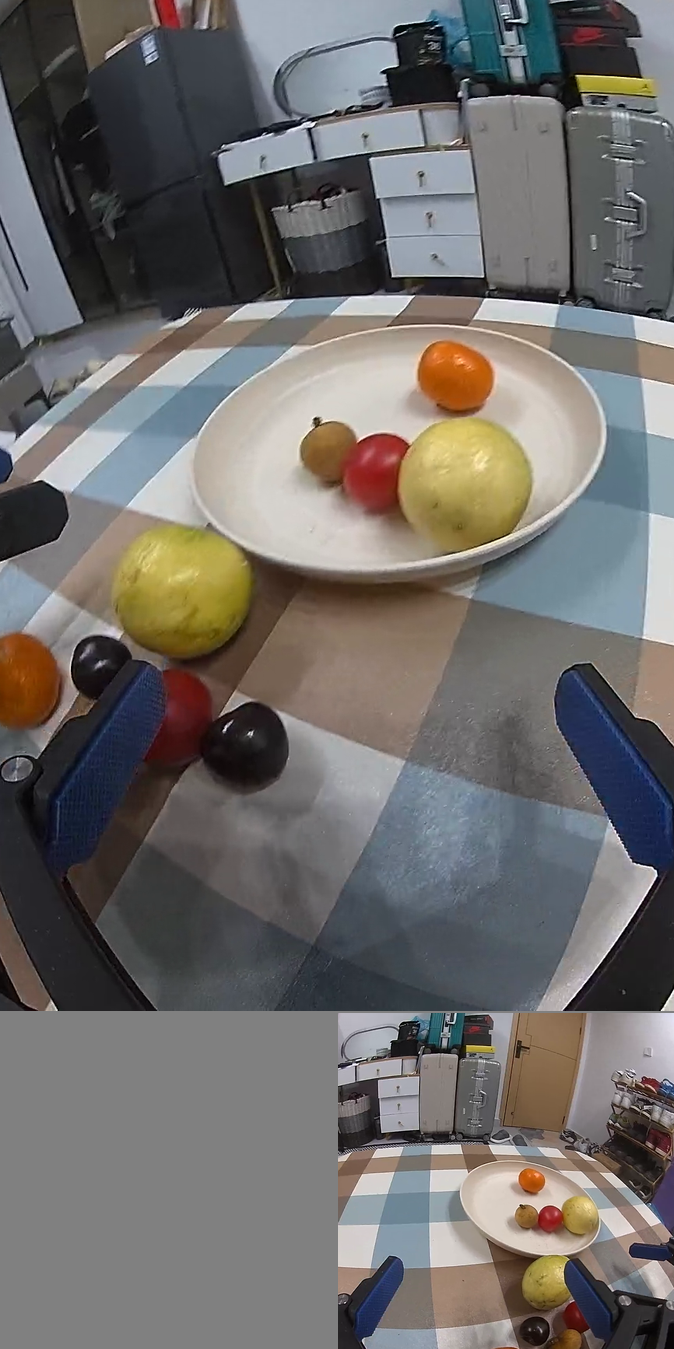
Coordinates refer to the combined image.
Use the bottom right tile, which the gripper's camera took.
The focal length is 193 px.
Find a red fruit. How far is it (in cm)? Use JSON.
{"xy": [549, 1218], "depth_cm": 25.3}
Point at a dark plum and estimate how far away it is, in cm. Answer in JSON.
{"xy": [534, 1330], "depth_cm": 13.7}
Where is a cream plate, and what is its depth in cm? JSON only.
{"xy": [488, 1200], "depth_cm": 30.4}
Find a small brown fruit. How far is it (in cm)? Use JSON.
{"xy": [564, 1343], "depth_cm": 12.6}
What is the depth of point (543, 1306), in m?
0.156
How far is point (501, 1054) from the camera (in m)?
2.062
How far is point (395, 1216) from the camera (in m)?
0.263
